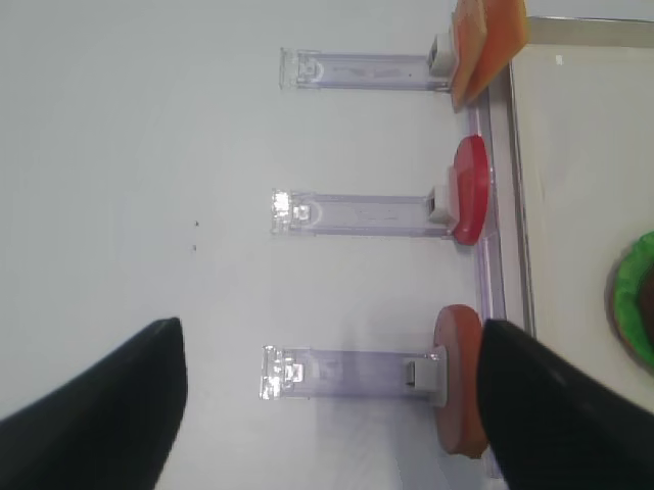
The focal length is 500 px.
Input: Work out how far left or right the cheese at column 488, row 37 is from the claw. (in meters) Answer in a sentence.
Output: Compared with the fingertips, the cheese at column 488, row 37 sits off to the side by 0.126 meters right.
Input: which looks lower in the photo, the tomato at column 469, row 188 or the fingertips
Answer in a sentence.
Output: The fingertips are lower in the photo.
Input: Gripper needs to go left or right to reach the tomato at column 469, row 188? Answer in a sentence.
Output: The tomato at column 469, row 188 is positioned to the gripper's right.
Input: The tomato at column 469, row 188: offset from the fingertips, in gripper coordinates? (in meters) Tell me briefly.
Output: You'd move 0.100 meters right, 0.035 meters down and 0.232 meters forward.
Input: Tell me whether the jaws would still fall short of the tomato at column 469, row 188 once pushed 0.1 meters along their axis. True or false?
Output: True
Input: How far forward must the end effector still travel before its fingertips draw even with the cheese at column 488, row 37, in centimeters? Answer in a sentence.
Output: The approach-axis offset between the TCP and the cheese at column 488, row 37 is 30.9 centimeters.
